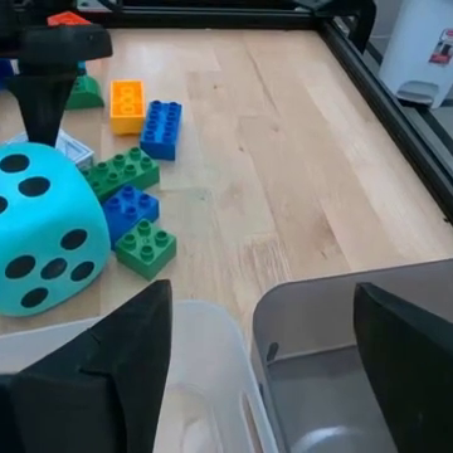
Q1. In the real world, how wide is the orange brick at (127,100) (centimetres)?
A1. A gripper closing on the orange brick at (127,100) needs an opening of about 3.3 centimetres.

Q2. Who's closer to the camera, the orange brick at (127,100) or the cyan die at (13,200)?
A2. Of the orange brick at (127,100) and the cyan die at (13,200), the lower depth value goes to the cyan die.

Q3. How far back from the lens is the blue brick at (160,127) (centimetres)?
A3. The picture puts the blue brick at (160,127) at a depth of 37.5 centimetres.

